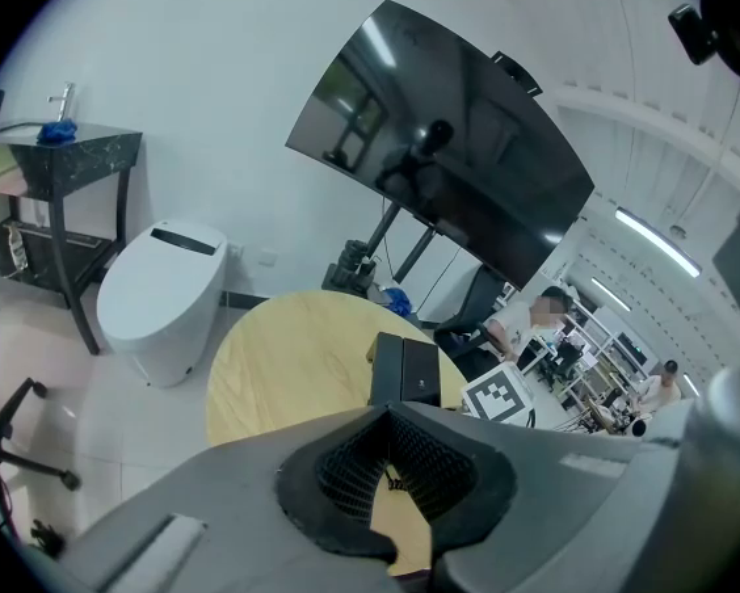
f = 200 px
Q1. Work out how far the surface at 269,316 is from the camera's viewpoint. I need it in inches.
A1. 13

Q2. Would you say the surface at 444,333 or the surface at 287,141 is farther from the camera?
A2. surface at 444,333

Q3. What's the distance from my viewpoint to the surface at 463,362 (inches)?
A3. 44

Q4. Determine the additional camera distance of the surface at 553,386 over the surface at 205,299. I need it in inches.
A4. 84

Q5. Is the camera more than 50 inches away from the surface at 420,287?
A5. yes

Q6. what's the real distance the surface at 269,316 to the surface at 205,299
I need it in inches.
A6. 19

